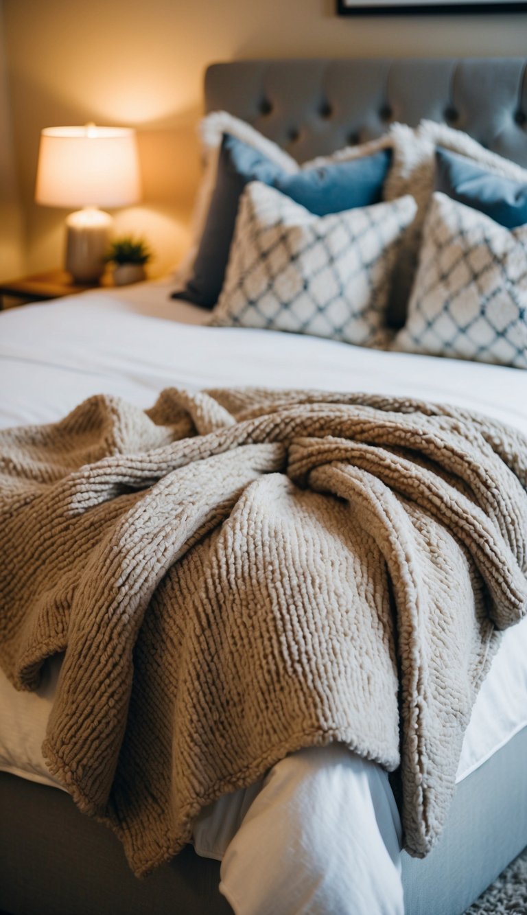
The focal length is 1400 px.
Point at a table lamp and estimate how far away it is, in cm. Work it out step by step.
Location: (88, 187)
Edge pixels: (84, 282), (88, 124)
Size in pixels = sqrt((88 - 84)^2 + (282 - 124)^2) = 158 px
Physical size ≈ 49.9 cm
Depth = focal length * physical size / size in pixels = 1400 * 49.9 / 158 = 442.2 cm
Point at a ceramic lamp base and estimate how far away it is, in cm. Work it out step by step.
Location: (87, 244)
Edge pixels: (84, 282), (90, 206)
Size in pixels = sqrt((90 - 84)^2 + (282 - 206)^2) = 76 px
Physical size ≈ 24.7 cm
Depth = focal length * physical size / size in pixels = 1400 * 24.7 / 76 = 455.0 cm
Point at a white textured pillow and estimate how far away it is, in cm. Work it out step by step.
Location: (265, 146)
Edge pixels: (197, 195), (389, 134)
Size in pixels = sqrt((389 - 197)^2 + (195 - 134)^2) = 201 px
Physical size ≈ 58.0 cm
Depth = focal length * physical size / size in pixels = 1400 * 58.0 / 201 = 404.0 cm
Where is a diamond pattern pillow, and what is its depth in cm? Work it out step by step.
Location: (311, 267)
Edge pixels: (227, 272), (394, 260)
Size in pixels = sqrt((394 - 227)^2 + (272 - 260)^2) = 167 px
Physical size ≈ 42.3 cm
Depth = focal length * physical size / size in pixels = 1400 * 42.3 / 167 = 354.6 cm
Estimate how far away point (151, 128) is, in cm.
461.5
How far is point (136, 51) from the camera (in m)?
4.572
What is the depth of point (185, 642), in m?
2.410
